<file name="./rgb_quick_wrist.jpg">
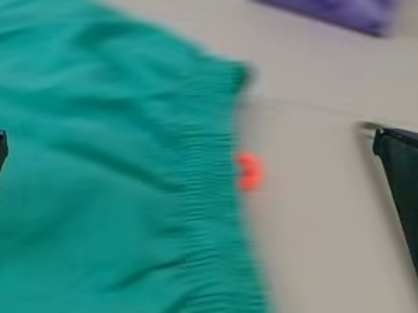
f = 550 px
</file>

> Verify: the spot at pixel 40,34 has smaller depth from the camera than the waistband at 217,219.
no
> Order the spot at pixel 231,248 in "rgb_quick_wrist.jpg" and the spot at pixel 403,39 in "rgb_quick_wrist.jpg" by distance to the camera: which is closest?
spot at pixel 231,248 in "rgb_quick_wrist.jpg"
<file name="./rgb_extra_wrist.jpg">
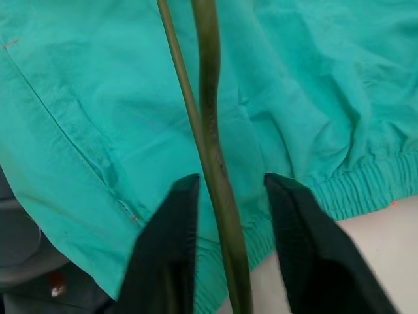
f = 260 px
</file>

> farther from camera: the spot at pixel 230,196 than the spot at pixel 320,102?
no
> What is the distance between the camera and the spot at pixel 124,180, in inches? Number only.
5.4
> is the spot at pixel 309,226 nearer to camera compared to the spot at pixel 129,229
yes
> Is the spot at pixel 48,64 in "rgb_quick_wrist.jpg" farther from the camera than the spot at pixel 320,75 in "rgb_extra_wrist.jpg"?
yes
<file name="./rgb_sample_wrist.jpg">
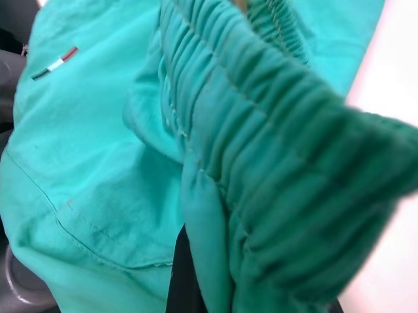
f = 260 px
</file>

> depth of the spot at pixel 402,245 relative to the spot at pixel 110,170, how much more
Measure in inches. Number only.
1.9
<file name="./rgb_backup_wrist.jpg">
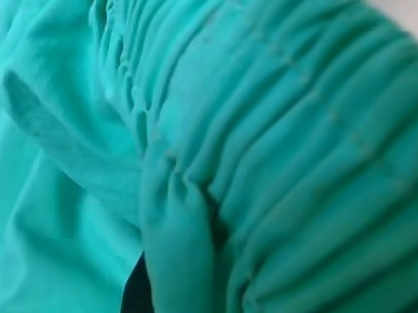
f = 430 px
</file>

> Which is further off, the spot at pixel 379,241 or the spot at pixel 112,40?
spot at pixel 112,40
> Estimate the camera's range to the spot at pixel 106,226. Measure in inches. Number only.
4.2
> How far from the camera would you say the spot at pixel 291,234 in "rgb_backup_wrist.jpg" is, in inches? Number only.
2.7
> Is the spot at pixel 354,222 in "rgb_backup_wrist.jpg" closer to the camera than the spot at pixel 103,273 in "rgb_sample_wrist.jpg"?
yes
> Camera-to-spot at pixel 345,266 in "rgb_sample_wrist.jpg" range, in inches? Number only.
2.5
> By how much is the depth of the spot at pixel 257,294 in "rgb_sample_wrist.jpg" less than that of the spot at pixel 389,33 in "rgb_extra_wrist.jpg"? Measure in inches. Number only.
3.6
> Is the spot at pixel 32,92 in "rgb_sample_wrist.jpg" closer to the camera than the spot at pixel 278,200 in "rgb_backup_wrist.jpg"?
no
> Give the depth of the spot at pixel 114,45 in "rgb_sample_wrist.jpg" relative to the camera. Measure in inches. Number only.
5.4
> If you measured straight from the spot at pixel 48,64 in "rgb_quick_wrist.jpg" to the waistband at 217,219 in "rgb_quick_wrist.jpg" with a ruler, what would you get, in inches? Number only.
5.6
